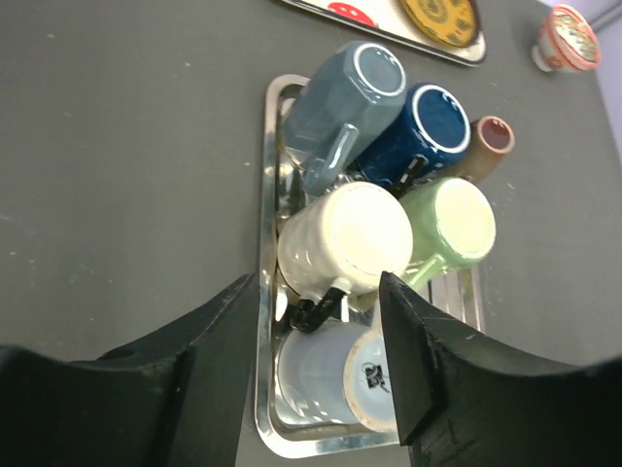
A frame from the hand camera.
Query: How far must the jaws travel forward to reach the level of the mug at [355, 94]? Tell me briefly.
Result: Estimated 184 mm.
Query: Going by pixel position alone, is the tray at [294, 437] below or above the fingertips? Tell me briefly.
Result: In the shot, the tray at [294, 437] is below the fingertips.
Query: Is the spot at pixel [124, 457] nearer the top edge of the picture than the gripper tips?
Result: No.
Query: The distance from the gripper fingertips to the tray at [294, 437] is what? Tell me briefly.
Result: 207 mm.
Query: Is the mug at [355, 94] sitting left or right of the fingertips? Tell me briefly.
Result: For the mug at [355, 94], it's right.
